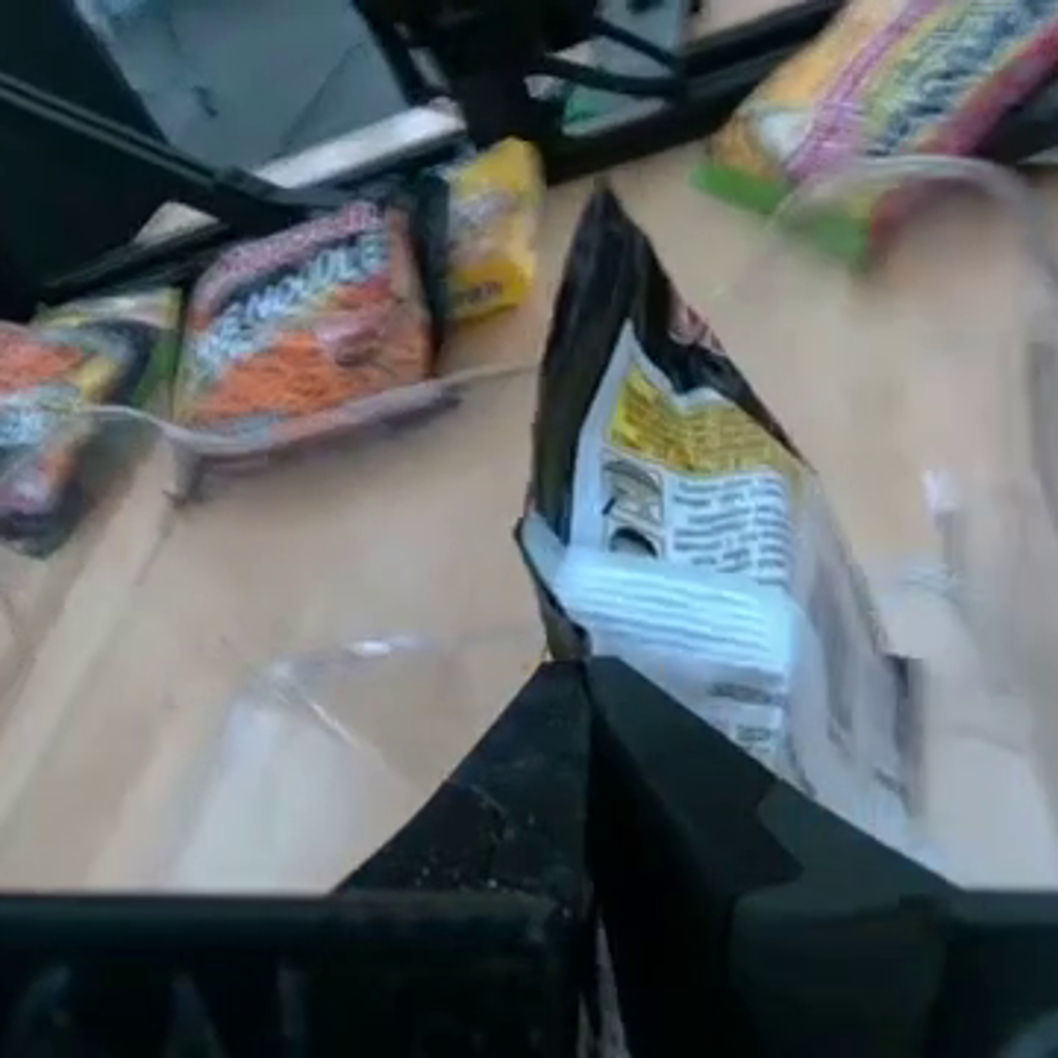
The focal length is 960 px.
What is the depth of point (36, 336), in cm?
49.9
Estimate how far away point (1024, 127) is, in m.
0.312
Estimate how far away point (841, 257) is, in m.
0.340
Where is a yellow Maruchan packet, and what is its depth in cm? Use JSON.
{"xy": [492, 180], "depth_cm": 44.4}
